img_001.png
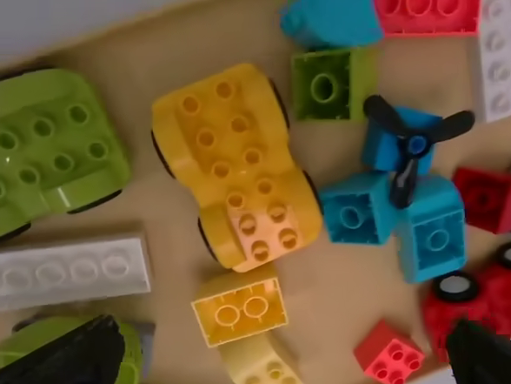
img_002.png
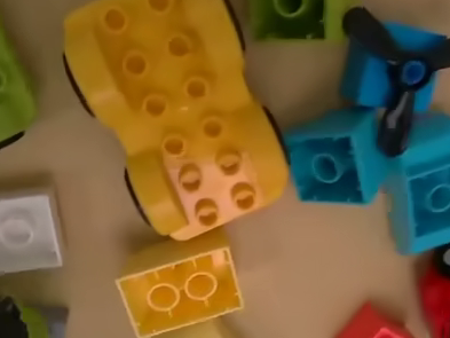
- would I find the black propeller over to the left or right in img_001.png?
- Right
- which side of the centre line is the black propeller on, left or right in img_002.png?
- Right
